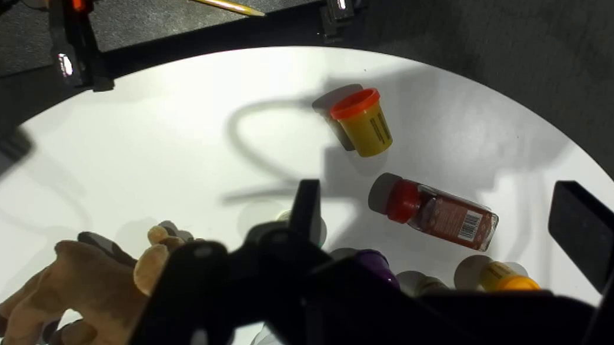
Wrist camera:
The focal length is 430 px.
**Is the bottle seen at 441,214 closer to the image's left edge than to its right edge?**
no

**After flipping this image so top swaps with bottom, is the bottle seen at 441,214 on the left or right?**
right

